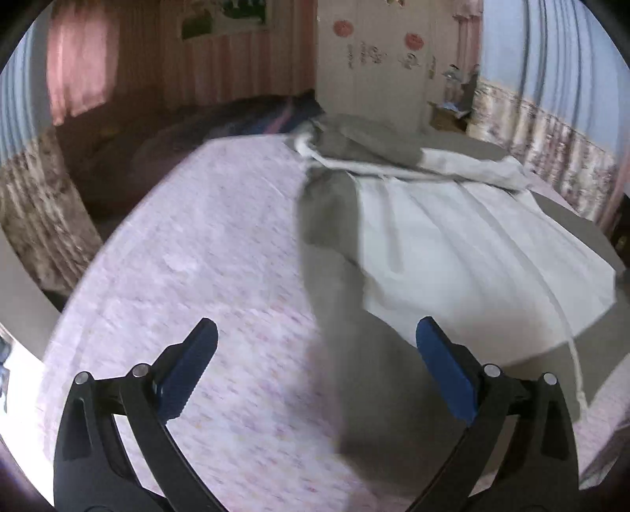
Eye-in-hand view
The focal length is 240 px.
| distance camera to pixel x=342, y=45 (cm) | 177.9 |
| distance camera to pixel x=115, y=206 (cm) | 141.3 |
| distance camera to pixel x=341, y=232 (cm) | 22.5 |
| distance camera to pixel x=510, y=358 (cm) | 13.9 |
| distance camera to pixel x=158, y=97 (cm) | 229.3 |
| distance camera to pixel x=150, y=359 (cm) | 14.4 |
